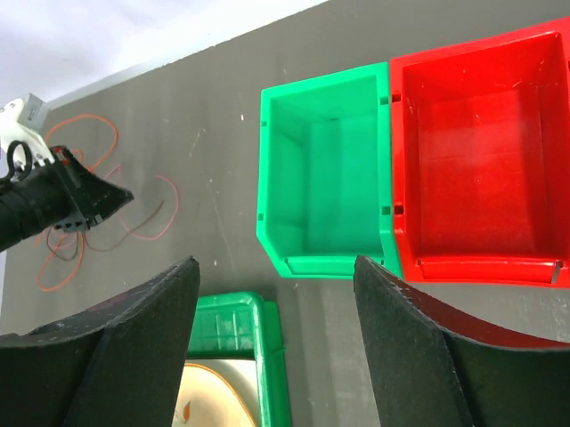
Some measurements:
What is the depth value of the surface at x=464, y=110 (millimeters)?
318 millimeters.

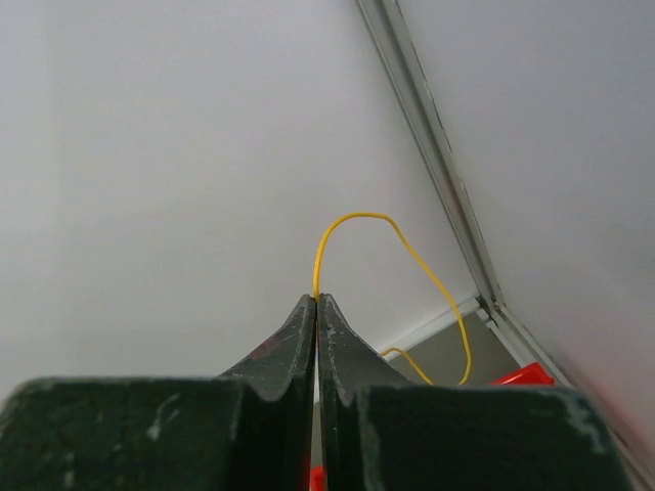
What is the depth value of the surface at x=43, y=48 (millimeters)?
364 millimeters.

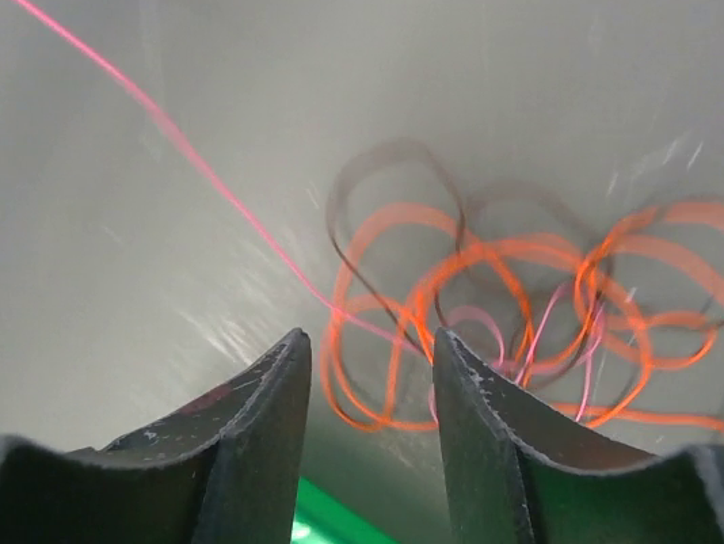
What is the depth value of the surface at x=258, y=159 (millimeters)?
304 millimeters.

